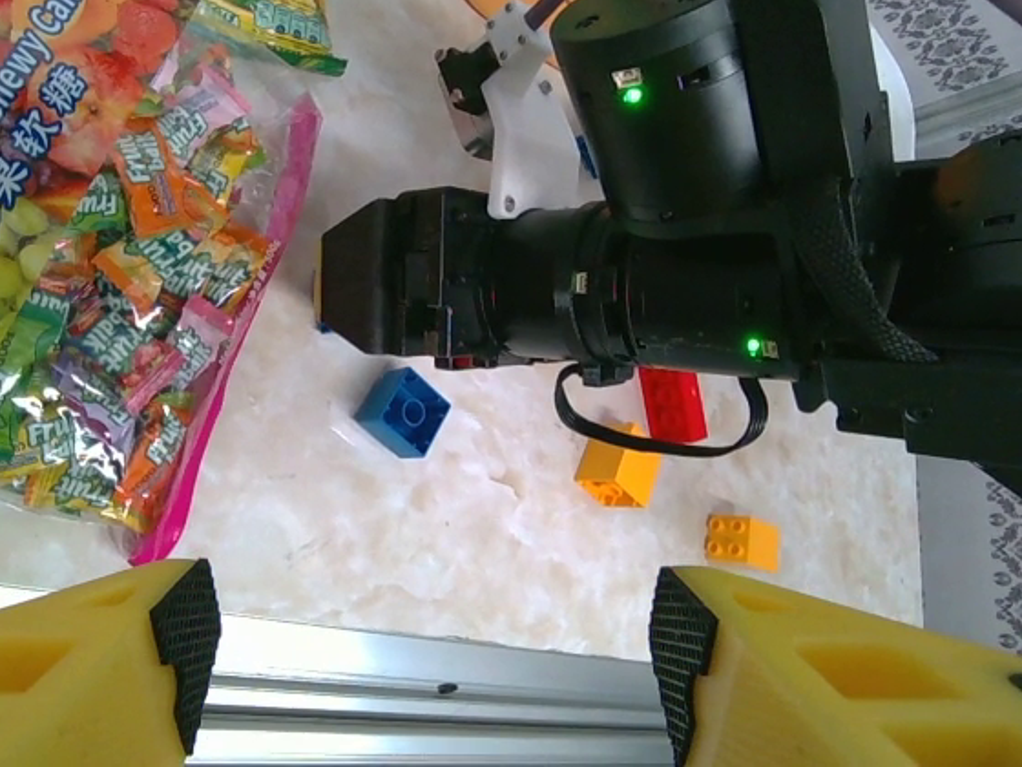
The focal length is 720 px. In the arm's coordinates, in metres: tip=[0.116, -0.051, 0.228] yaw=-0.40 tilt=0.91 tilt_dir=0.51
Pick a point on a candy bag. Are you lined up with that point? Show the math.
Candy bag: pixel (61, 256)
Spot straight below the gripper: (65, 526)
Offset right in the image ≈ -0.018 m
Offset up in the image ≈ 0.090 m
Image right, in the arm's axes = (cos(yaw), sin(yaw)) = (cos(-0.40), sin(-0.40)) = (0.921, -0.389)
Image up, in the arm's axes = (-sin(yaw), cos(yaw)) = (0.389, 0.921)
Move = offset right × image right + offset up × image up = -0.018 × (0.921, -0.389) + 0.090 × (0.389, 0.921) = (0.018, 0.090) m
Target = tip + move = (0.116, -0.051) + (0.018, 0.090) = (0.134, 0.039) m
Distance to move = √(0.018² + 0.090²) = 0.092 m
Lined up (within 0.02 m)? 0.092 ≥ 0.02, so no
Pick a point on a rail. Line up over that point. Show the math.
Rail: pixel (407, 667)
Spot straight below the gripper: (65, 526)
Offset right in the image ≈ 0.158 m
Offset up in the image ≈ -0.069 m
Image right, in the arm's axes = (cos(yaw), sin(yaw)) = (cos(-0.40), sin(-0.40)) = (0.921, -0.389)
Image up, in the arm's axes = (-sin(yaw), cos(yaw)) = (0.389, 0.921)
Move = offset right × image right + offset up × image up = 0.158 × (0.921, -0.389) + (-0.069) × (0.389, 0.921) = (0.119, -0.125) m
Target = tip + move = (0.116, -0.051) + (0.119, -0.125) = (0.235, -0.176) m
Distance to move = √(0.119² + (-0.125)²) = 0.173 m
Lined up already (within 0.02 m)? 0.173 ≥ 0.02, so no
